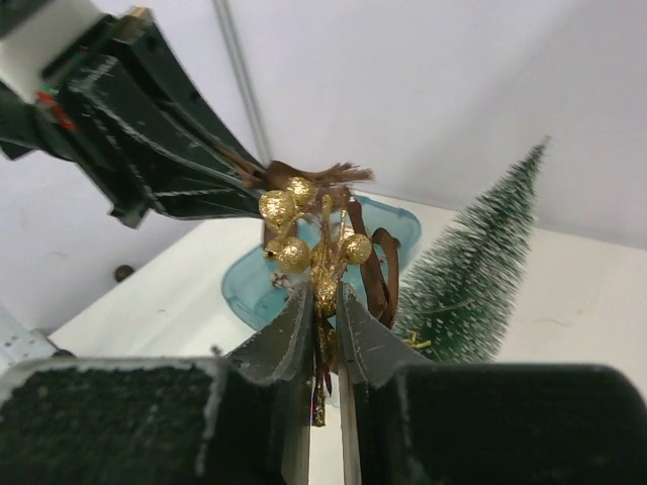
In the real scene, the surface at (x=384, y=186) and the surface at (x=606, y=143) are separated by 47.7 cm, point to point.
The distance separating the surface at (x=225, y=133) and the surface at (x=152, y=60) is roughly 5.0 cm.
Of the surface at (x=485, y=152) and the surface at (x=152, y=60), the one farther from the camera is the surface at (x=485, y=152).
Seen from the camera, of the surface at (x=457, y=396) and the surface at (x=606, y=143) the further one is the surface at (x=606, y=143).
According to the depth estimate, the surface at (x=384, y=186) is 100.5 cm from the camera.
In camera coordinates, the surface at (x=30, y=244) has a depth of 79.0 cm.
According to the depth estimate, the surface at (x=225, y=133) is 22.0 cm from the camera.
